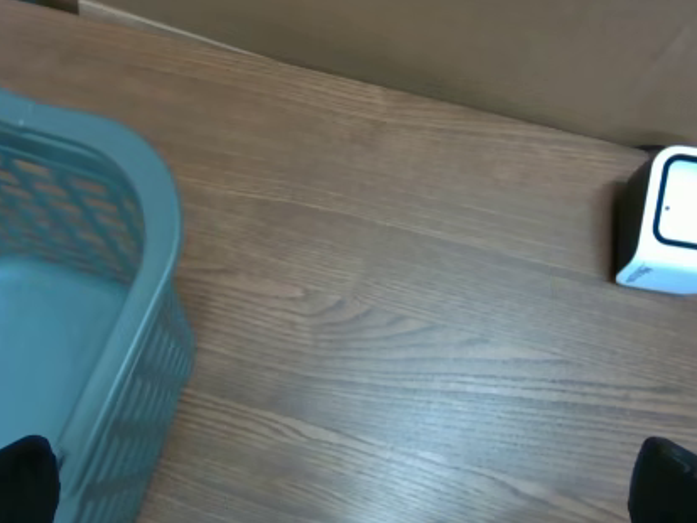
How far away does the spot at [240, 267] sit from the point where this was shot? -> 554 mm
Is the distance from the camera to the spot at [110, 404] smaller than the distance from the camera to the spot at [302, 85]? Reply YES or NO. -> YES
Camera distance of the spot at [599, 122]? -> 605 mm
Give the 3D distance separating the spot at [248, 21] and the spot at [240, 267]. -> 290 mm
